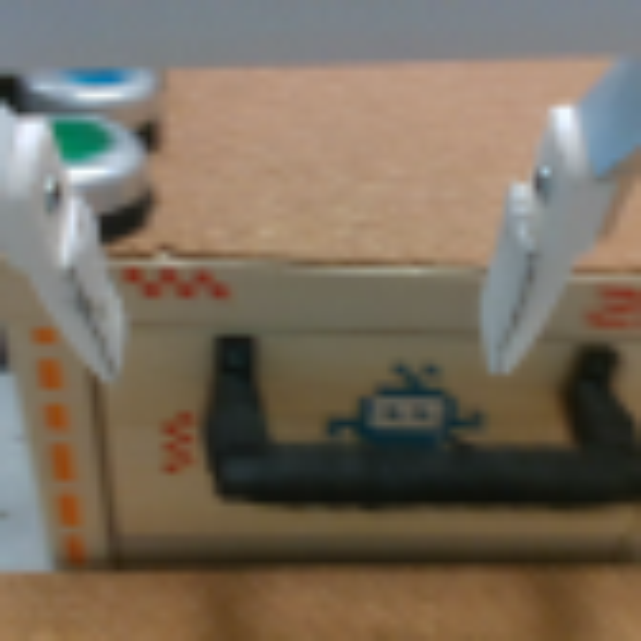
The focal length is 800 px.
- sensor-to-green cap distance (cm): 34.6
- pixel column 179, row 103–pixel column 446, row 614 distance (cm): 30.8
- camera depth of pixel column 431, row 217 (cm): 38.0
